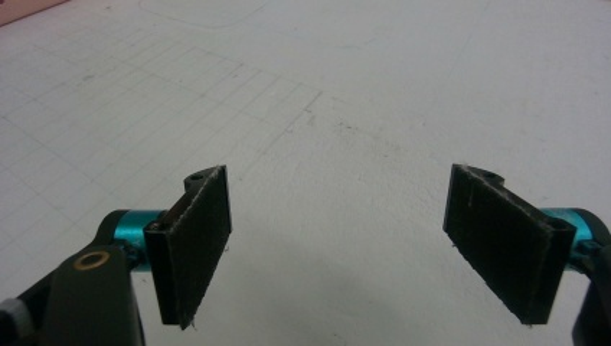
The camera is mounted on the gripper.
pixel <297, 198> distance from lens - 17.5 centimeters
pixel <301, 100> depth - 22.9 centimeters
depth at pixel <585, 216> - 7.3 centimeters
